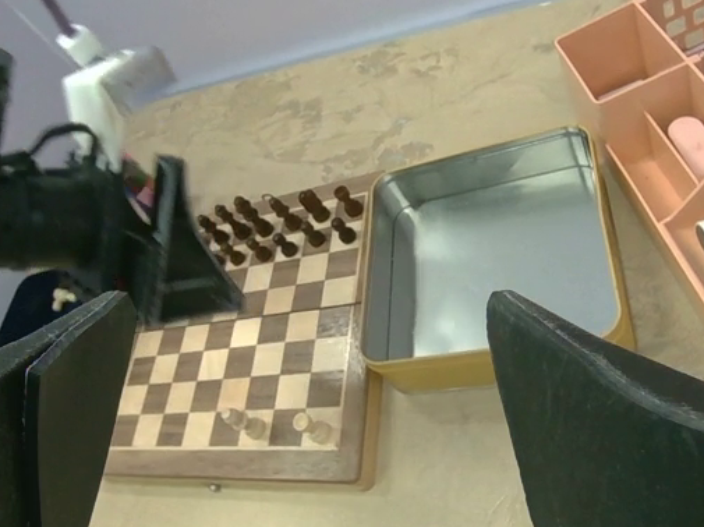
- Where along the depth axis is the board at (187, 378), counting from the camera, in metres? A rough figure will do. Format: JSON
- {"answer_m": 0.56}
- Does reaching the board at (187, 378) mean moving the hand left or right? Format: JSON
- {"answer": "left"}
